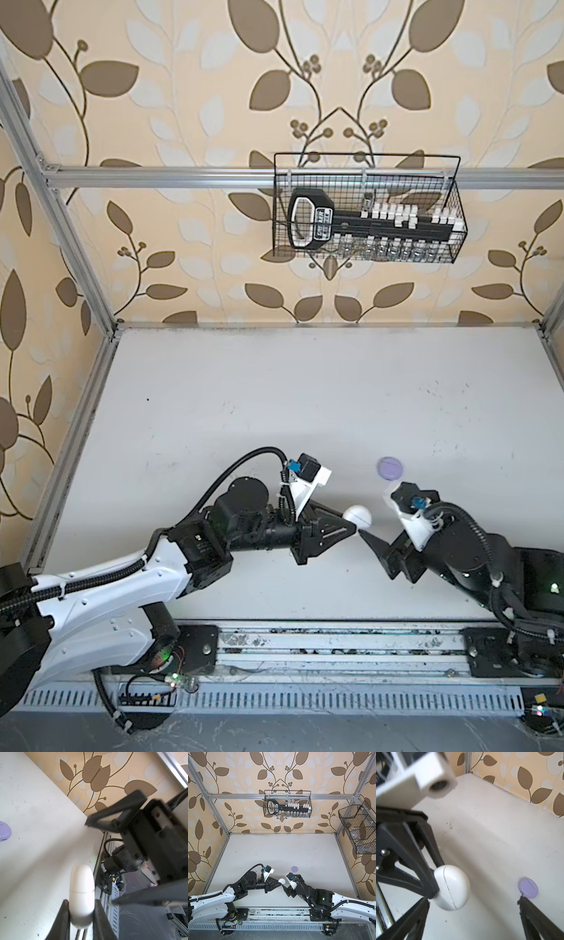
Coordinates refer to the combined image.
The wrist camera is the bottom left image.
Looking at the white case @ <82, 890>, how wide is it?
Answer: About 19 mm
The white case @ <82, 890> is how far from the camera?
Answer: About 79 mm
